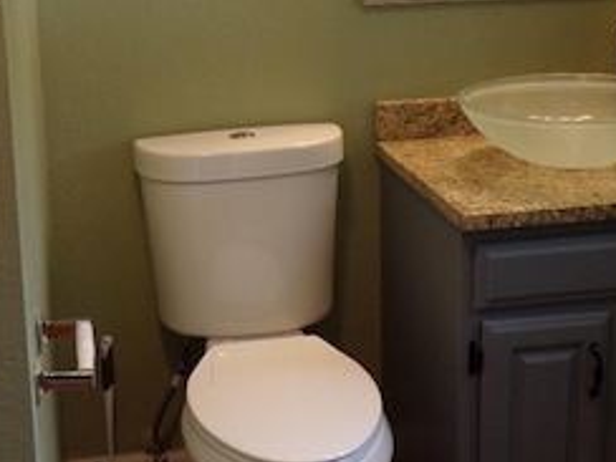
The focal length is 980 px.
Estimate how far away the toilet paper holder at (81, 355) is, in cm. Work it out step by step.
Edge pixels: (66, 319), (66, 389)
True size ≈ 9.5 cm
Apparent size = 389 - 319 = 70 px
Depth = focal length · true size / apparent size = 980 · 9.5 / 70 = 133.0 cm
